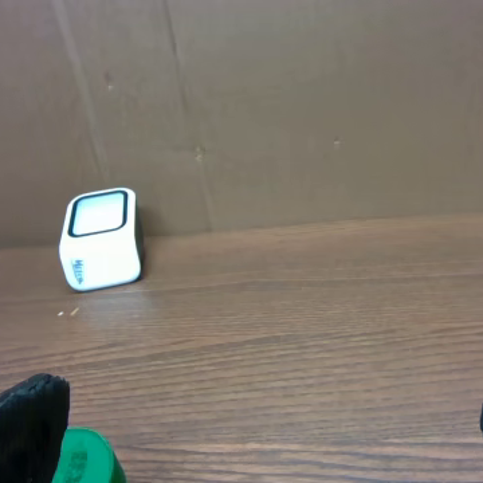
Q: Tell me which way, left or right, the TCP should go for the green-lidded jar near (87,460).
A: left
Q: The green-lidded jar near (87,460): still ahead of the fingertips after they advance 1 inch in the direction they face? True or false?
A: true
